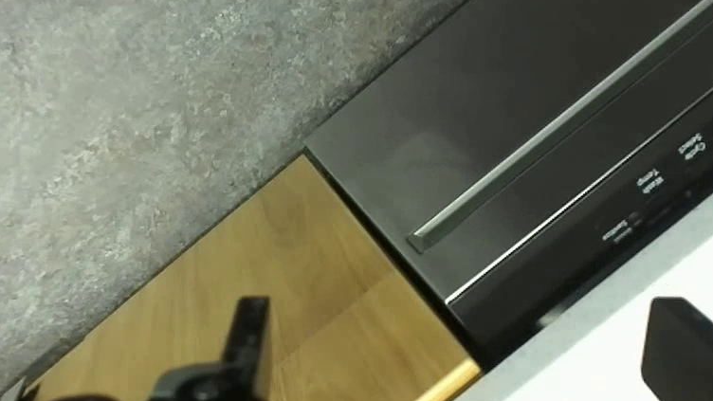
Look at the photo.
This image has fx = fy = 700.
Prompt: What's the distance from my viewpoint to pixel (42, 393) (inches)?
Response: around 38.8 inches

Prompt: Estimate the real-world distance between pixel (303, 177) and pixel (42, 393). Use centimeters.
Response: around 49.9 centimeters

